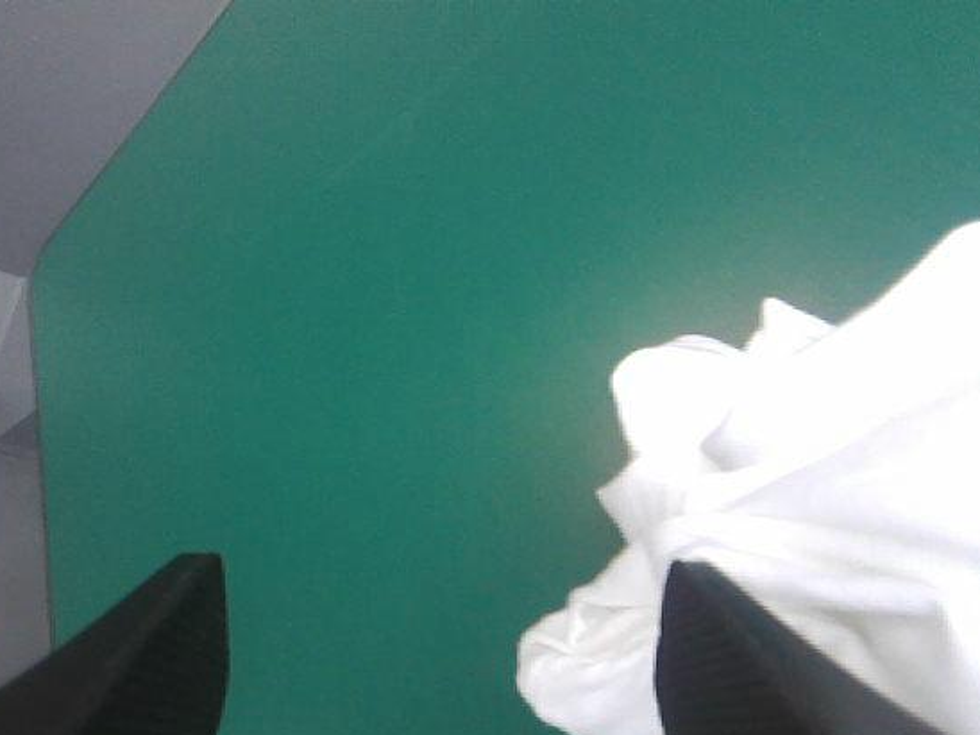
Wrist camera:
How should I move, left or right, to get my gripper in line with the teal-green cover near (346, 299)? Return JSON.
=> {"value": "left"}
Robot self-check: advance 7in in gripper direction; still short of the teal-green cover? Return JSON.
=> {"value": true}
